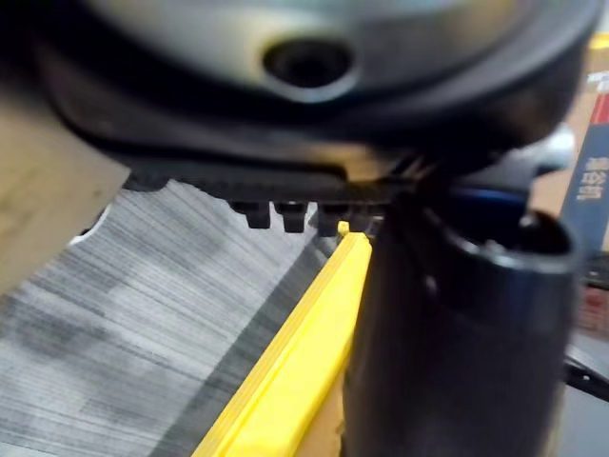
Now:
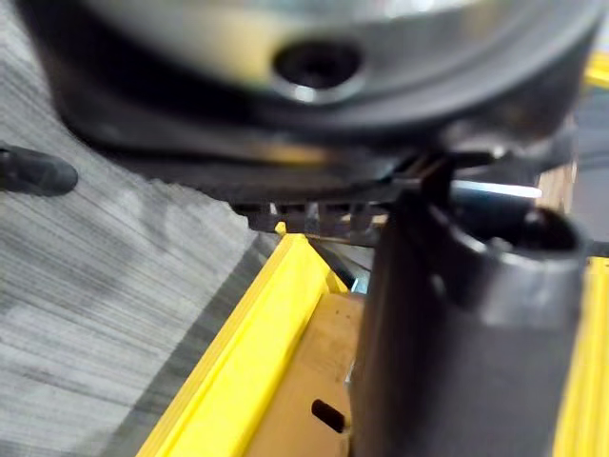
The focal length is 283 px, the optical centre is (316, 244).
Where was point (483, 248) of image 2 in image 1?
on the gripper
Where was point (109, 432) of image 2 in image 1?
[184, 404]
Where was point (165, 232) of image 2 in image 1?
[237, 226]
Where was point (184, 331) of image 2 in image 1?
[249, 318]
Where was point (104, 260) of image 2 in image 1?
[187, 249]
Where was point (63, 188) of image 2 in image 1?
[158, 184]
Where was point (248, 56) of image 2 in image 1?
moved
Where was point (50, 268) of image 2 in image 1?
[145, 254]
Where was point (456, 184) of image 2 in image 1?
moved
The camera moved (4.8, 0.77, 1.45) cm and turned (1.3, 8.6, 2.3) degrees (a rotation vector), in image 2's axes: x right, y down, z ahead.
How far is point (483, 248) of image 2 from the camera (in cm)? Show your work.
In image 1: it moves with the camera, so can't triangulate
Estimated depth ≈ 4.4 cm
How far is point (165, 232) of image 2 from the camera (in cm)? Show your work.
In image 1: (237, 226)
Lens distortion: small
With the camera's turn undone = (237, 226) rotated by (-1.3, -8.6, -2.3) degrees = (188, 236)
Parallax in x = 188 - 165 = 23 px
Pixels from centre = 188 - 316 = -128 px
Depth = (focal length · move right - pixels from centre · move ahead) / parallax = (283 · 4.8 - (-128) · 1.45) / 23 = (1358.4 - (-185.6)) / 23 = 1544 / 23 = 67.1 cm
